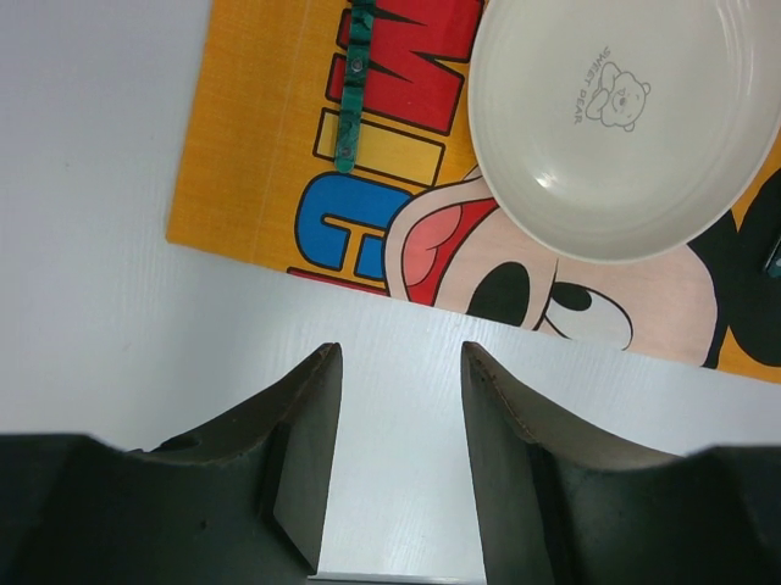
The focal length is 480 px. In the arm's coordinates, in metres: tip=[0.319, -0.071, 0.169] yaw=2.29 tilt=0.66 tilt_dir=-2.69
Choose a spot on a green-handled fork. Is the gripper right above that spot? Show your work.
Green-handled fork: pixel (352, 93)
Spot straight below the gripper: (353, 267)
Offset right in the picture ≈ 0.001 m
Offset up in the picture ≈ 0.099 m
Picture right, in the arm's axes = (cos(yaw), sin(yaw)) = (cos(2.29), sin(2.29)) = (-0.659, 0.752)
Picture up, in the arm's axes = (-sin(yaw), cos(yaw)) = (-0.752, -0.659)
Move = offset right × picture right + offset up × picture up = 0.001 × (-0.659, 0.752) + 0.099 × (-0.752, -0.659) = (-0.075, -0.064) m
New position = tip + move = (0.319, -0.071) + (-0.075, -0.064) = (0.244, -0.135) m
Length of the move = √((-0.075)² + (-0.064)²) = 0.099 m
Lined up (within 0.02 m)? 0.099 ≥ 0.02, so no
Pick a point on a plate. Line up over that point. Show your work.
Plate: pixel (618, 123)
Spot straight below the gripper: (353, 267)
Offset right in the picture ≈ 0.166 m
Offset up in the picture ≈ 0.086 m
Picture right, in the arm's axes = (cos(yaw), sin(yaw)) = (cos(2.29), sin(2.29)) = (-0.659, 0.752)
Picture up, in the arm's axes = (-sin(yaw), cos(yaw)) = (-0.752, -0.659)
Move = offset right × picture right + offset up × picture up = 0.166 × (-0.659, 0.752) + 0.086 × (-0.752, -0.659) = (-0.174, 0.068) m
New position = tip + move = (0.319, -0.071) + (-0.174, 0.068) = (0.145, -0.003) m
Length of the move = √((-0.174)² + 0.068²) = 0.187 m
Lined up before moving (within 0.02 m)? 0.187 ≥ 0.02, so no
